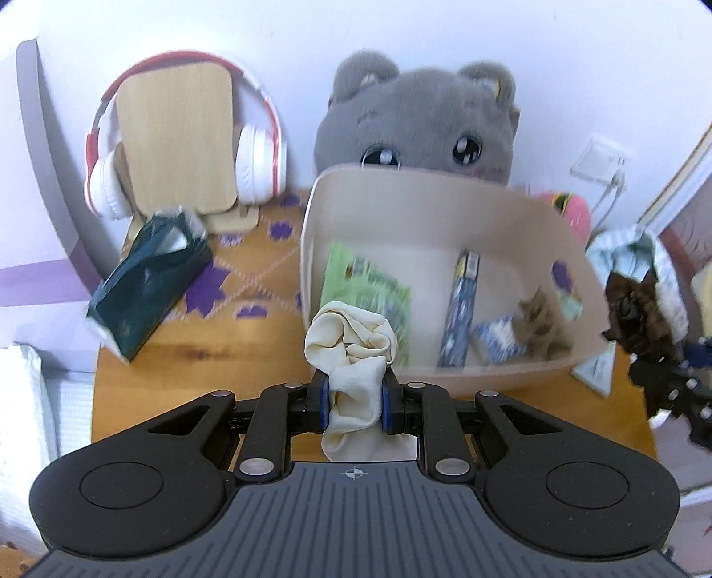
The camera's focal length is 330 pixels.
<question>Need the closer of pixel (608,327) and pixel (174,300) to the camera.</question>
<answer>pixel (608,327)</answer>
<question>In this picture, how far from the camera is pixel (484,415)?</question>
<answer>about 8.7 cm</answer>
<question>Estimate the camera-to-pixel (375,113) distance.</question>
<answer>about 28.9 cm</answer>
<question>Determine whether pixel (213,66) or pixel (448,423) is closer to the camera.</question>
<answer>pixel (448,423)</answer>
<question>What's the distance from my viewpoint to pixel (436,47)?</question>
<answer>about 26.3 cm</answer>
